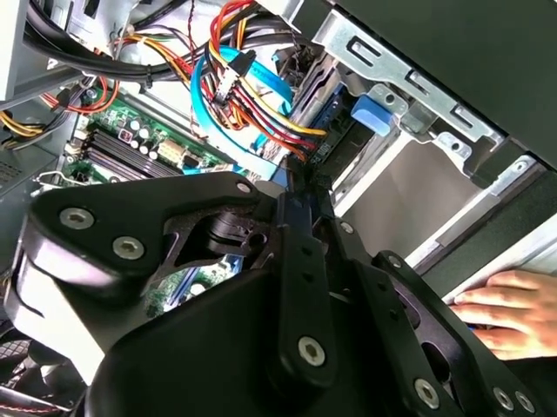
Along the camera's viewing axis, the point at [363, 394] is 6.9 cm out.
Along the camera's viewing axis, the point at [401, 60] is 11.9 cm out.
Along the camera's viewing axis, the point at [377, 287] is 9.3 cm out.
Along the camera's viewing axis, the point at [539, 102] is 11.9 cm out.
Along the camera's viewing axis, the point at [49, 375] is 31.6 cm out.
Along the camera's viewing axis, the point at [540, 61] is 11.2 cm out.
